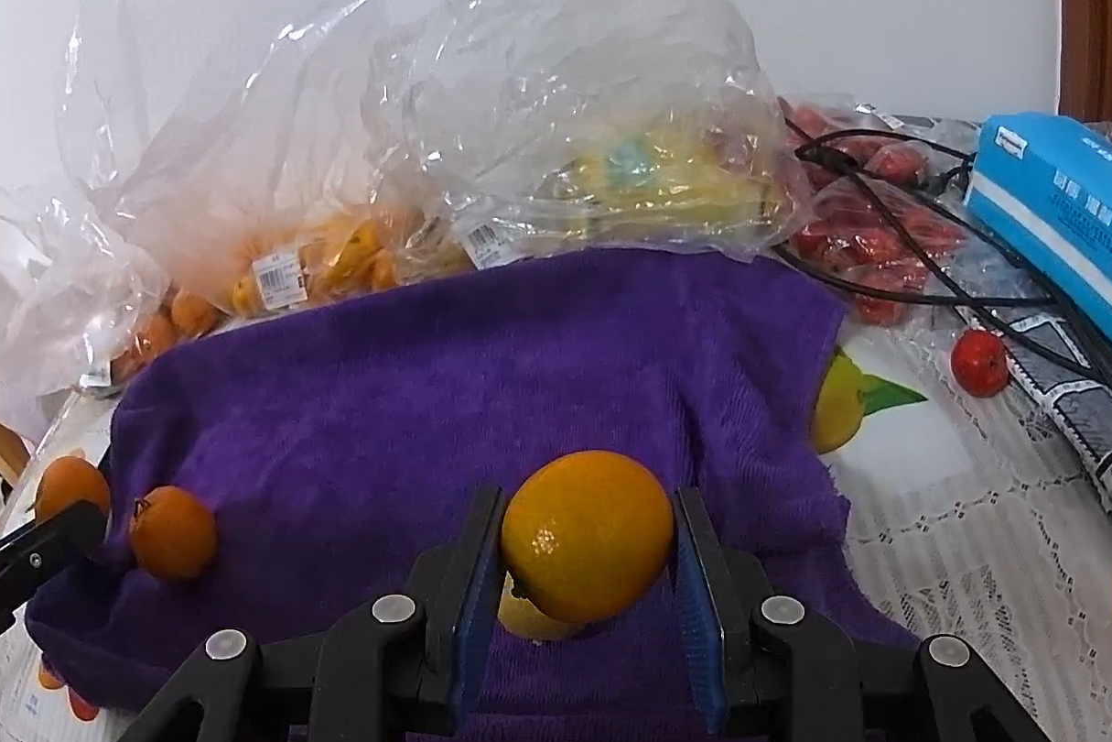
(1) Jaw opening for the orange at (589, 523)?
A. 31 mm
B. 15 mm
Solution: A
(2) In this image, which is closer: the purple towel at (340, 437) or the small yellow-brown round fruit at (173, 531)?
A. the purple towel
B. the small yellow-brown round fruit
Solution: B
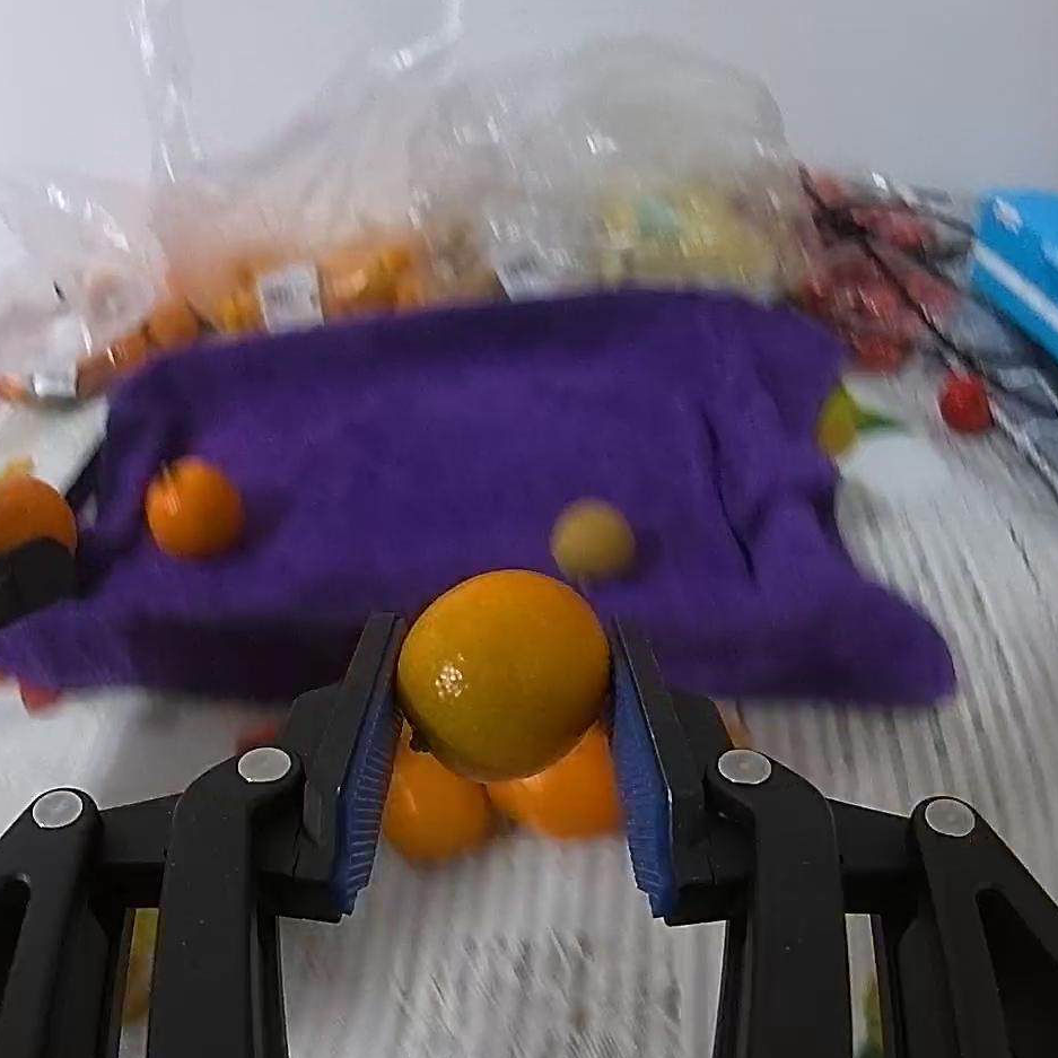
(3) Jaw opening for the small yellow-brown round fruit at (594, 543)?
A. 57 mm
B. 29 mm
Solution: B
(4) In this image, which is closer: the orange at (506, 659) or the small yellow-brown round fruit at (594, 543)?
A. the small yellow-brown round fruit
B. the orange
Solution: B
